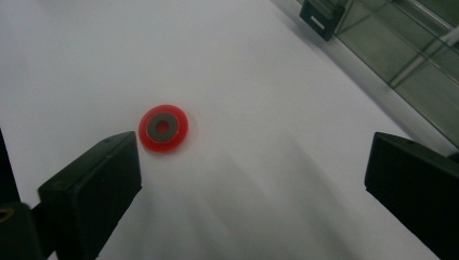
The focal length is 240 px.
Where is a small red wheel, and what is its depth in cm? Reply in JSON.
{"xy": [162, 127], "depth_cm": 13.3}
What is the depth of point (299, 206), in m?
0.121
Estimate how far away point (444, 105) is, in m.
0.114
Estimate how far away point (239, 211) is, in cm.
12.2
